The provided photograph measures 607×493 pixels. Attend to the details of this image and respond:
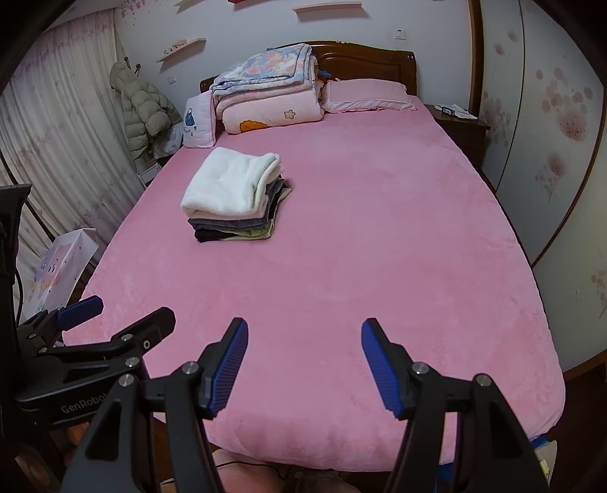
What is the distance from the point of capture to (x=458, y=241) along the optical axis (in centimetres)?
55.0

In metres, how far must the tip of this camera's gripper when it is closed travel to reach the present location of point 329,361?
0.34

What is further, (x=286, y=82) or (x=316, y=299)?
(x=286, y=82)

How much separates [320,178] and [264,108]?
749mm

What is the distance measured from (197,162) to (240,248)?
857 mm

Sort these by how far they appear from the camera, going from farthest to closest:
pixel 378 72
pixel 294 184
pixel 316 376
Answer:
pixel 378 72 → pixel 294 184 → pixel 316 376

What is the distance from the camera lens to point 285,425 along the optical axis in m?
0.35

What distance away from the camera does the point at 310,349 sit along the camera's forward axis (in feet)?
1.47

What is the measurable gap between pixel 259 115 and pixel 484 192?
49.87 inches

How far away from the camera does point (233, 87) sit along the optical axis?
1.05 meters

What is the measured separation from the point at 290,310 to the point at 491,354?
0.48 m

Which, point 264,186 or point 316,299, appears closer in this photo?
point 316,299

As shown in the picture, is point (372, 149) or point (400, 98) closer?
point (372, 149)

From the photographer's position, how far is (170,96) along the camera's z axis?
5.211 ft

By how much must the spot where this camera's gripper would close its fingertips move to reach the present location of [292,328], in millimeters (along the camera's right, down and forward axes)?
(-27, 112, 357)

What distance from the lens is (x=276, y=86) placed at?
1.05 meters

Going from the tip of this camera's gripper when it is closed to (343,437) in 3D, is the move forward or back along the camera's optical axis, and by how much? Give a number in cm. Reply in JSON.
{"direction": "forward", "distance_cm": 19.4}

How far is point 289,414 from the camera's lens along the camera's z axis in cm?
36.8

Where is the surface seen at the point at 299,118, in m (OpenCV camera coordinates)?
(-0.026, -0.852, 1.202)

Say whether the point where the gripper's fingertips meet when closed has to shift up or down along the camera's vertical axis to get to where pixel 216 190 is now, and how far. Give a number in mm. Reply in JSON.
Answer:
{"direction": "up", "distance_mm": 245}

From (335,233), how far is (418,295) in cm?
28.5

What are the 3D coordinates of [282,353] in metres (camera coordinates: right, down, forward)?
(-0.045, 0.193, 0.452)

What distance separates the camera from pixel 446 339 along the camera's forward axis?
1.321 ft

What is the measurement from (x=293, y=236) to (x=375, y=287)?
0.908 ft

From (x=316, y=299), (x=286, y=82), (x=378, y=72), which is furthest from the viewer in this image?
(x=378, y=72)

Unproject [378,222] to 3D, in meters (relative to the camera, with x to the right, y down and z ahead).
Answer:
(0.214, -0.109, 0.639)

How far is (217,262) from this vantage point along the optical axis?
2.137ft
